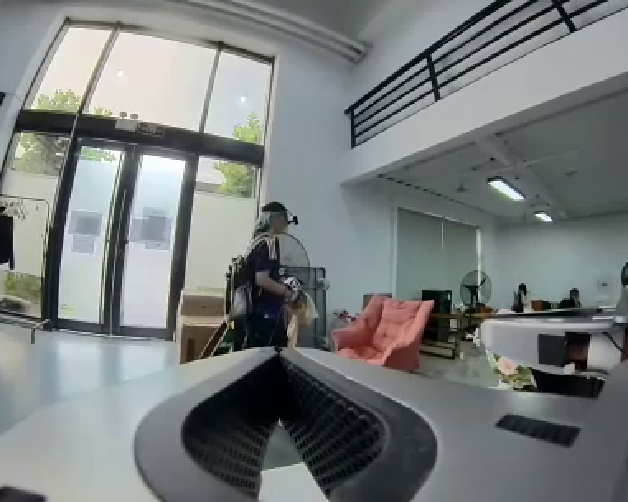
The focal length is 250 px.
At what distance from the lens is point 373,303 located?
2.426 metres

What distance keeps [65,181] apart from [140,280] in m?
1.568

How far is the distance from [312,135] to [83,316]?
3.918 metres

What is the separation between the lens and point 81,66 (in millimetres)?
1955

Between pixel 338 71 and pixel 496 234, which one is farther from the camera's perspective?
pixel 496 234

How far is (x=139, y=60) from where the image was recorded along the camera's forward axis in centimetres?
237.5

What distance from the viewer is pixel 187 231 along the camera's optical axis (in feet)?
9.335

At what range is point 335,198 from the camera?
3.574 metres

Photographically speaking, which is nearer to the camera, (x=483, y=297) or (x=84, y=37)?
(x=84, y=37)

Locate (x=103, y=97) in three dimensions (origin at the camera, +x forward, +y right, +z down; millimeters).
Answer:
(2180, -2719, -1975)

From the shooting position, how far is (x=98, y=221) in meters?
2.304

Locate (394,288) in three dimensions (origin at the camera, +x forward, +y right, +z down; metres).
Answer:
(4.145, 1.356, 0.644)

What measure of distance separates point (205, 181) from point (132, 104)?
1482 mm

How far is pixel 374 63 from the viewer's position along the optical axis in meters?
3.233

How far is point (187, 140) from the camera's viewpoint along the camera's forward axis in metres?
2.771

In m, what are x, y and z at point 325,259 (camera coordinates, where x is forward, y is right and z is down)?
(3.460, 0.161, 0.116)

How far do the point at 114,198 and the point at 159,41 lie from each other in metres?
2.510

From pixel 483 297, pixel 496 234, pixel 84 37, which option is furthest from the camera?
pixel 496 234

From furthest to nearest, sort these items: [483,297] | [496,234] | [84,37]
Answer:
1. [496,234]
2. [483,297]
3. [84,37]

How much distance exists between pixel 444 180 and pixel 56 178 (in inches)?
219.41

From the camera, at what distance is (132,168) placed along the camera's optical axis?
8.150ft

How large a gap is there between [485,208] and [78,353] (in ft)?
24.812

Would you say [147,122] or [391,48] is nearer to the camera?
[147,122]
